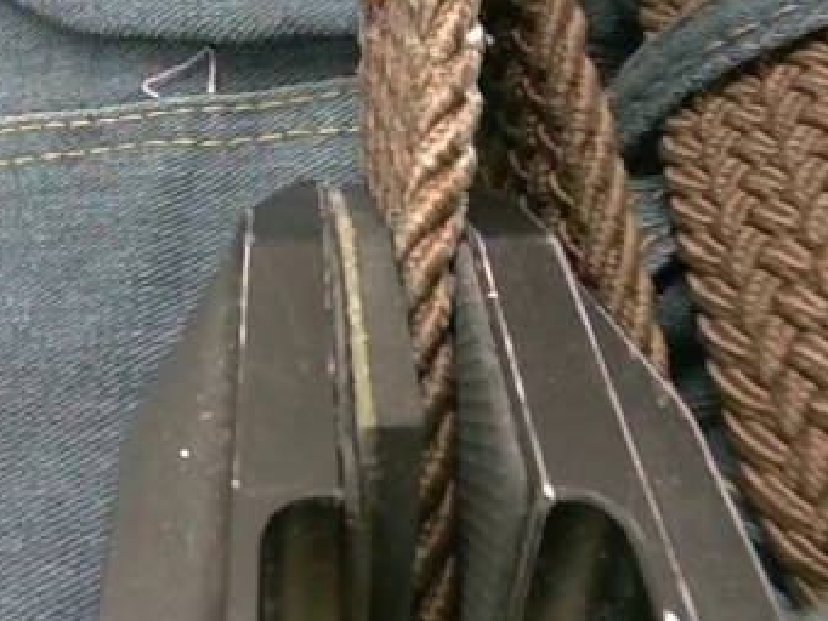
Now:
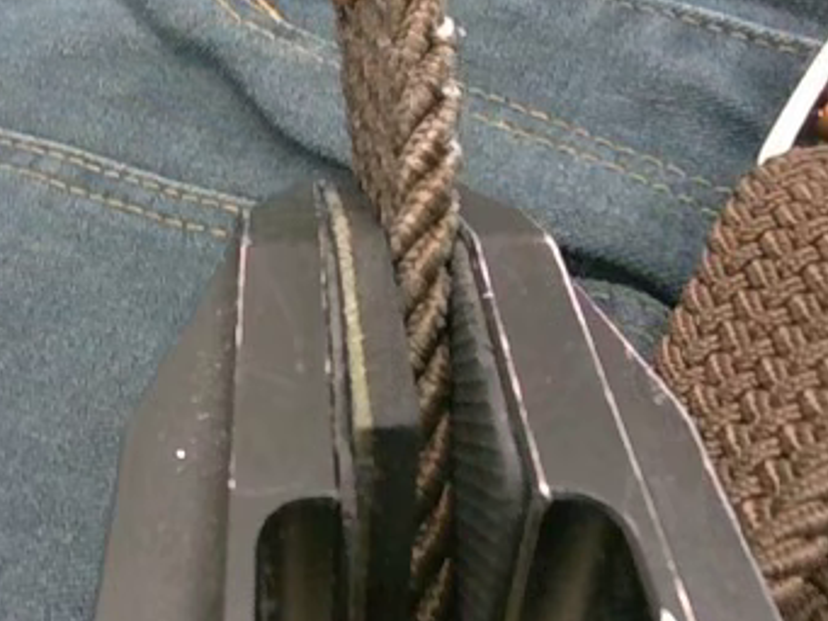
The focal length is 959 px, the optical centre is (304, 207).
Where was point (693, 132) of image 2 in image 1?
out of view
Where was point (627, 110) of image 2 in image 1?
out of view
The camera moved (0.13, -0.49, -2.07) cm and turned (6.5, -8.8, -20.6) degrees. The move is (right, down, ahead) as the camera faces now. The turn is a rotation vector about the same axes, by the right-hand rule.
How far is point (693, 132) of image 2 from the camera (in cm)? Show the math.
Same point in image 1: out of view, so can't triangulate
Depth by eye: about 17.2 cm
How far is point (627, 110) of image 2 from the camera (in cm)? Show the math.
Same point in image 1: out of view, so can't triangulate
Depth by eye: about 17.8 cm
